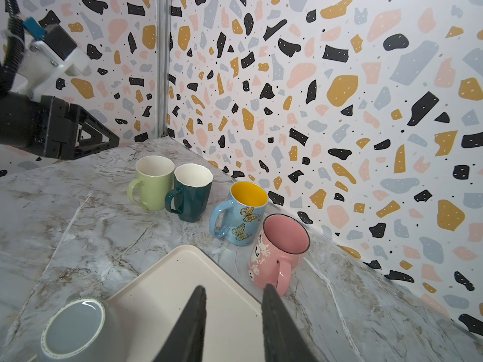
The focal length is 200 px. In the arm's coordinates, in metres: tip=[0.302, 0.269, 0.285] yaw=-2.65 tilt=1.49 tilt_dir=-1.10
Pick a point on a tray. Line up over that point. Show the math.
Tray: at (169, 282)
Where the gripper would land: below the picture
Gap right in the picture ≈ -0.060 m
Gap up in the picture ≈ 0.166 m
Picture right, in the arm's axes = (cos(yaw), sin(yaw)) = (cos(-2.65), sin(-2.65)) = (-0.882, -0.472)
Picture up, in the arm's axes = (-sin(yaw), cos(yaw)) = (0.472, -0.882)
Move = gap right × picture right + gap up × picture up = -0.060 × (-0.882, -0.472) + 0.166 × (0.472, -0.882) = (0.131, -0.118) m
Goal = tip + move = (0.302, 0.269) + (0.131, -0.118) = (0.433, 0.151) m
Length of the move = √(0.131² + (-0.118)²) = 0.176 m
Lined up before moving (within 0.02 m)? 0.176 ≥ 0.02, so no
